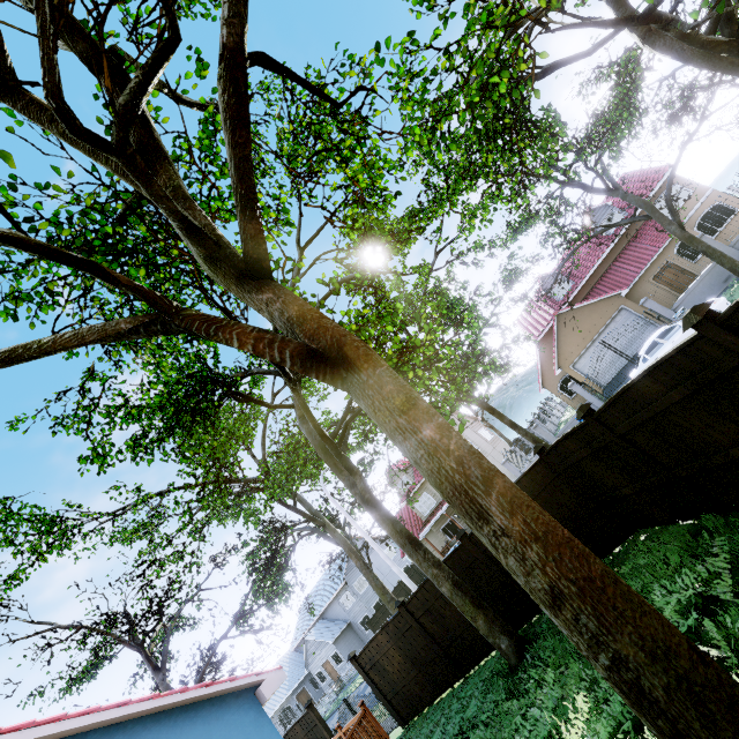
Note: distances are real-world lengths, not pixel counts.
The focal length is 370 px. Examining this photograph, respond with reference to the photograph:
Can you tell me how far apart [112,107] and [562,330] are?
28.2m

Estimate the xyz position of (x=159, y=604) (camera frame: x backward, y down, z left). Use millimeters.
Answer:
(-17750, 11288, 10068)

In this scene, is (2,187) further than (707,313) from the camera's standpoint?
Yes

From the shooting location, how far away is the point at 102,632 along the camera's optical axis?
17516 mm

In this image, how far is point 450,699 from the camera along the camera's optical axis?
10.3 meters

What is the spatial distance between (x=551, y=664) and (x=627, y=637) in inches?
249

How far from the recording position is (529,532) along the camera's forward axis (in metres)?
2.37

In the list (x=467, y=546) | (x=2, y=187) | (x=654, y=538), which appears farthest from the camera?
(x=467, y=546)

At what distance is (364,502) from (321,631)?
4043 centimetres

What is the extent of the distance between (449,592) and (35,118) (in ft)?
36.8

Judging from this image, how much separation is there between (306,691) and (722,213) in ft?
194

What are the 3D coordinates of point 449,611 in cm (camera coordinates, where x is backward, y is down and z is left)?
(-1056, 692, -229)

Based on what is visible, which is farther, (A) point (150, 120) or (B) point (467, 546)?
(B) point (467, 546)

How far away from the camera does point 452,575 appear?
30.3 ft

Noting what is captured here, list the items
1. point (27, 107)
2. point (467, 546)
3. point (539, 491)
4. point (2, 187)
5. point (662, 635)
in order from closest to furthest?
point (662, 635) < point (27, 107) < point (2, 187) < point (539, 491) < point (467, 546)

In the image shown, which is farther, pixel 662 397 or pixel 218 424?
pixel 218 424

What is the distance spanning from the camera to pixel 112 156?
10.2ft

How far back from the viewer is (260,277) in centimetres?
369

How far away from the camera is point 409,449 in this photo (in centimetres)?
281

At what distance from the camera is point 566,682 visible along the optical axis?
6.22 metres

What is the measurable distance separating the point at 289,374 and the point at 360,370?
5799 mm

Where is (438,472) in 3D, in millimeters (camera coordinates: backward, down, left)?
(-2680, 749, -498)

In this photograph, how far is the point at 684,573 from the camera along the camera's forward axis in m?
5.45
